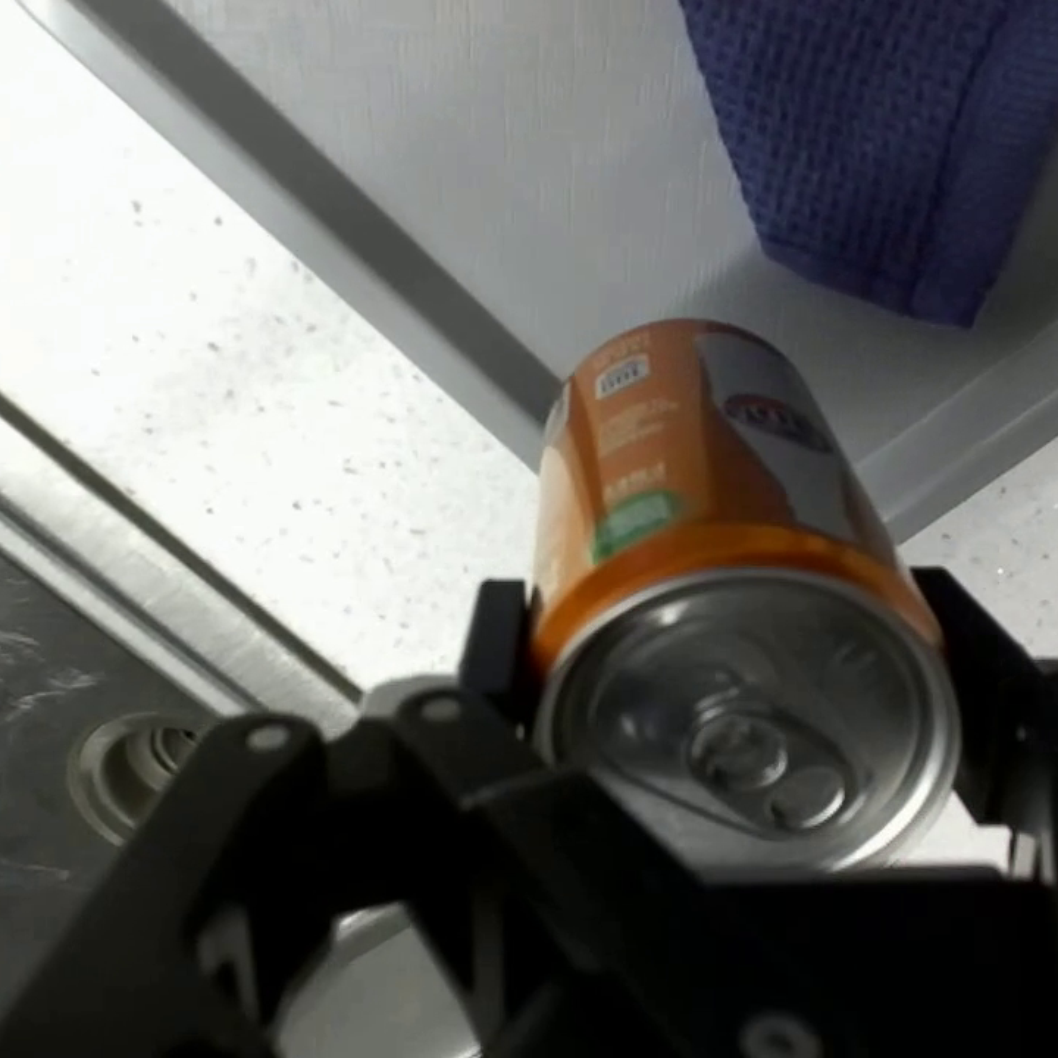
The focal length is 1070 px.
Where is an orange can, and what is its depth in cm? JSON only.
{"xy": [739, 588], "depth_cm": 13.3}
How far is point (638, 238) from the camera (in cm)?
27.8
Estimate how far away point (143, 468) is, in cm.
32.4
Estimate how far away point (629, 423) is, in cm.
17.0
